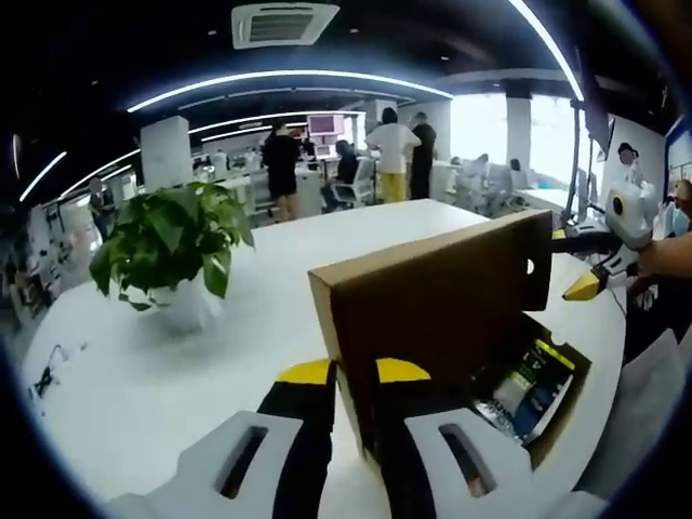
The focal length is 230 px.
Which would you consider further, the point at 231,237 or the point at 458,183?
the point at 458,183

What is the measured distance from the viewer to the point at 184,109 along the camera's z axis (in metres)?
3.11

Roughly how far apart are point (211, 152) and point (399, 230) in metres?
6.31

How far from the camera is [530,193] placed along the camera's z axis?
6.029 feet

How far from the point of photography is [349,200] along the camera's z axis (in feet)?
9.46

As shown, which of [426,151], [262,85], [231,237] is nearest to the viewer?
[231,237]

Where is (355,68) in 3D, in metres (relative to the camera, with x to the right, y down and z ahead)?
(0.021, -3.580, 3.225)

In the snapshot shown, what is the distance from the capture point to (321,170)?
3187 millimetres

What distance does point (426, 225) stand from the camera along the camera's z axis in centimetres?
87.3

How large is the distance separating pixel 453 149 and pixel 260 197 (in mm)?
4528

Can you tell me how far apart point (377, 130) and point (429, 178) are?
1.21m

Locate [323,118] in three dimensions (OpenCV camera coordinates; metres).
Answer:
(-0.442, -2.039, 2.876)

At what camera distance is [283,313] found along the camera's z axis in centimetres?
44.8

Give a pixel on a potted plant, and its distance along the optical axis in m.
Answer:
(168, 243), 0.234 m

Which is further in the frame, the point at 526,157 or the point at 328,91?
the point at 328,91

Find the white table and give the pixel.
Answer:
[141,378]

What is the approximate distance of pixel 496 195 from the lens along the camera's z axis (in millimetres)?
3287

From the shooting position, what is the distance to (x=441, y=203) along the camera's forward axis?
1.19m

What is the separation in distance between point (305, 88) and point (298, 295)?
5.30 meters
